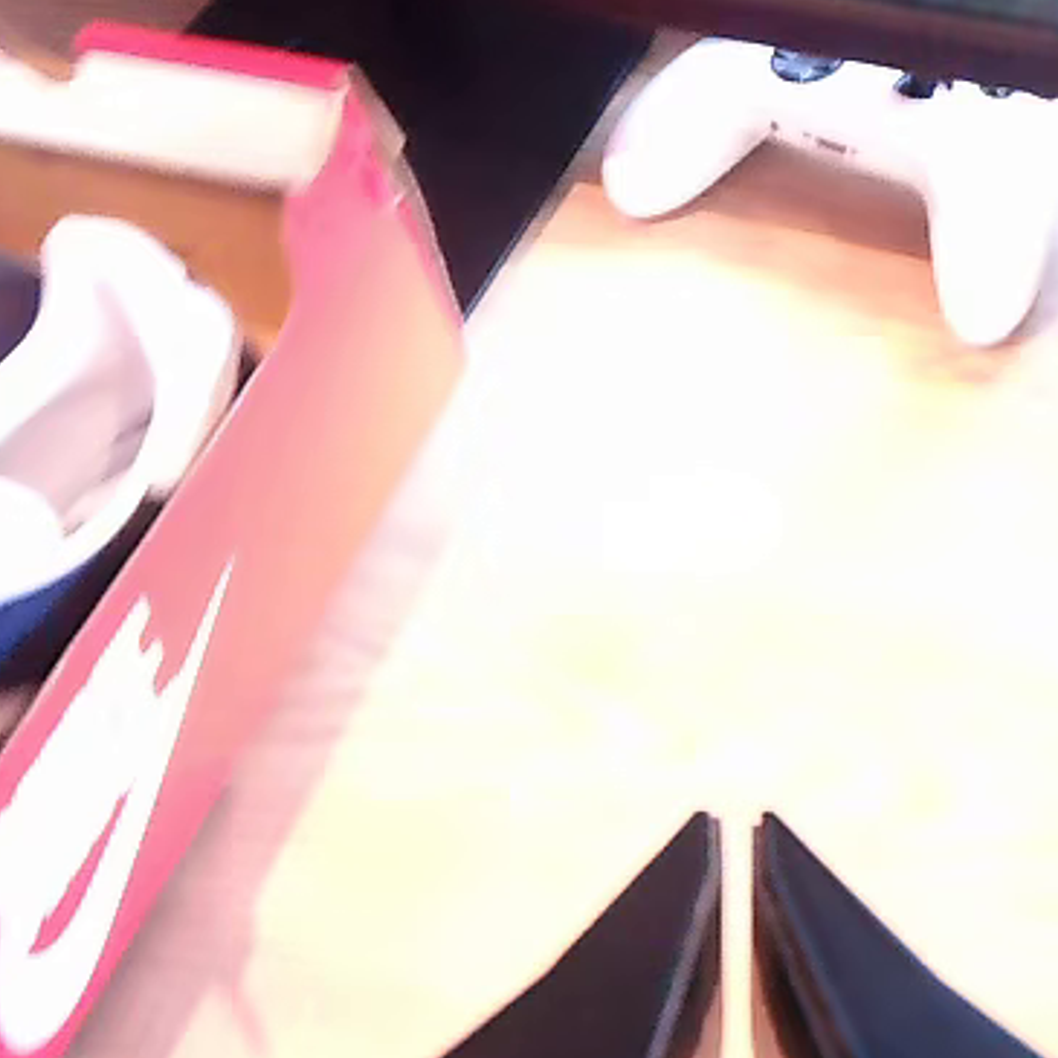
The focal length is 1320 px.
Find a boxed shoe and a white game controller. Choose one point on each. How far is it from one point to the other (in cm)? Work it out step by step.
Boxed shoe: at (204, 178), depth ≈ 38.8 cm
White game controller: at (975, 149), depth ≈ 40.9 cm
Gap across the image ≈ 23.0 cm
Depth gap = 40.9 − 38.8 = 2.1 cm
Distance = √(gap across the image² + depth gap²) = √(23.0² + 2.1²) = 23.1 cm
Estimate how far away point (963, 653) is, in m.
0.364
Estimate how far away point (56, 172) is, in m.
0.413
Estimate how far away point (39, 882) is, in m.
0.285
